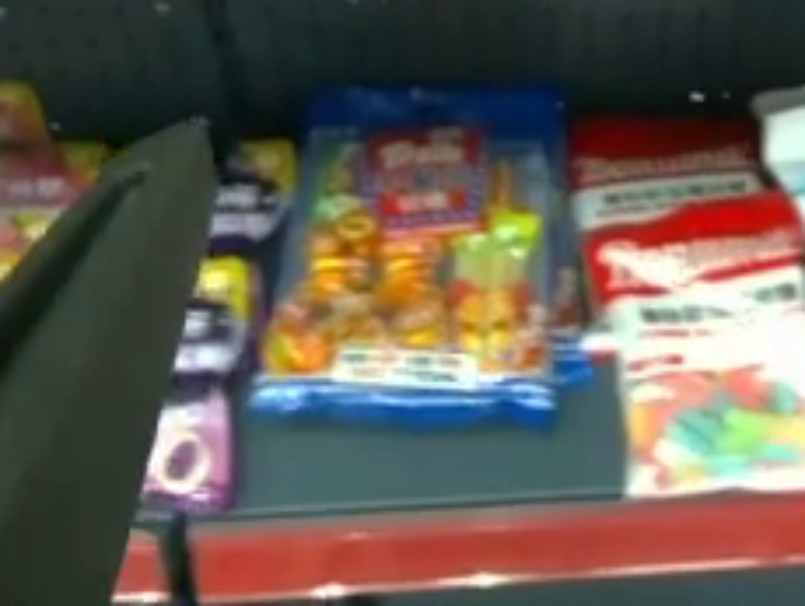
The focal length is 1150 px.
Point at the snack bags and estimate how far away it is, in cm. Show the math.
Position in the image: (649, 327)
Endpoints: (698, 203), (746, 489)
Span in pixels = √((746 - 698)² + (489 - 203)²) = 290 px
Physical span ≈ 16.5 cm
Distance = focal length · physical span / span in pixels = 1150 · 16.5 / 290 = 65.4 cm
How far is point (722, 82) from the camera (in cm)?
76.7
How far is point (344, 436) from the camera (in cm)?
61.1
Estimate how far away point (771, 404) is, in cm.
60.8
